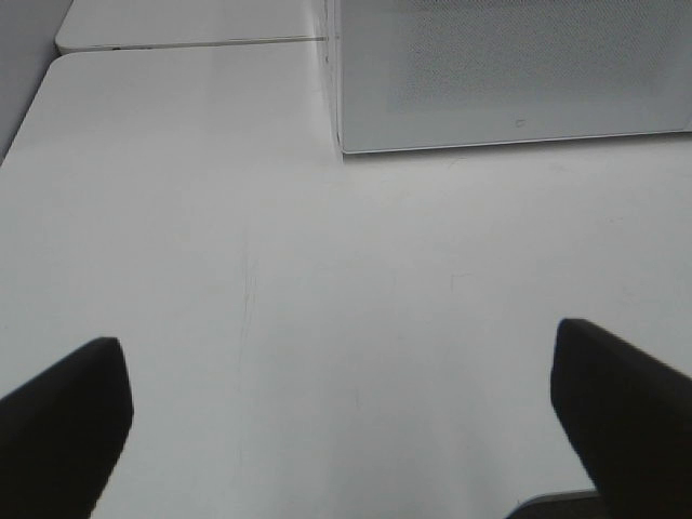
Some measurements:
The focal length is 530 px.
What side-to-side motion aligns the claw with the white microwave @ (508, 75) in centimeters? -> right: 14.9
Find how much the white microwave @ (508, 75) is above or below the end effector axis, per the wrist camera. Measure in centimeters. -> up: 3.7
gripper pushed 20 cm where it points... still short of the white microwave @ (508, 75)? Answer yes or no. -> Yes
